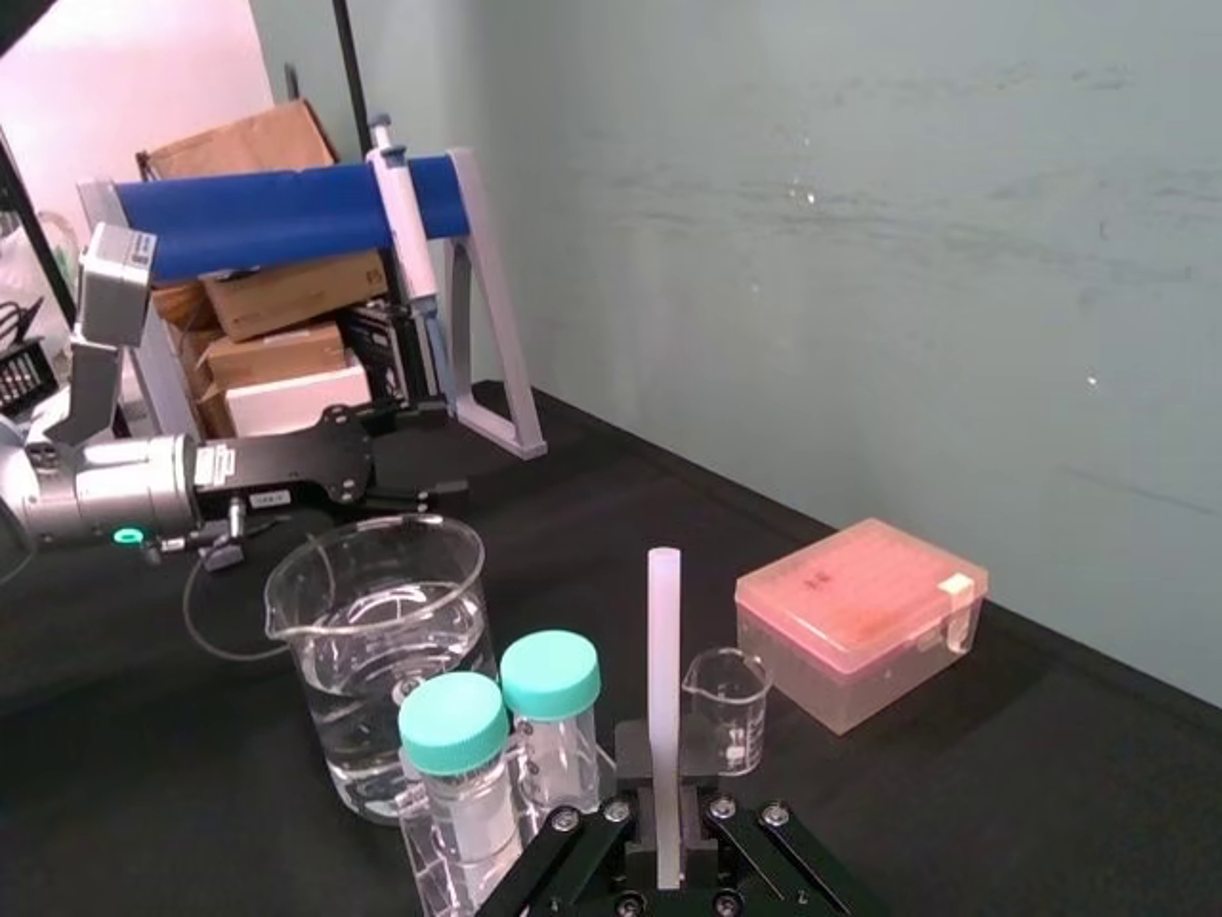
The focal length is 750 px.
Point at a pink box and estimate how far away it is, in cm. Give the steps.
Pixel: (860, 616)
Edge pixels: (819, 541), (912, 686)
Span in pixels = √((912 − 819)² + (686 − 541)²) = 172 px
True span ≈ 9.4 cm
Distance = focal length × true span ÷ span in pixels = 750 × 9.4 ÷ 172 = 41.0 cm
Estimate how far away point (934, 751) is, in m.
0.369
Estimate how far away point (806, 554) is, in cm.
43.9
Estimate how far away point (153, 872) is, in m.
0.334
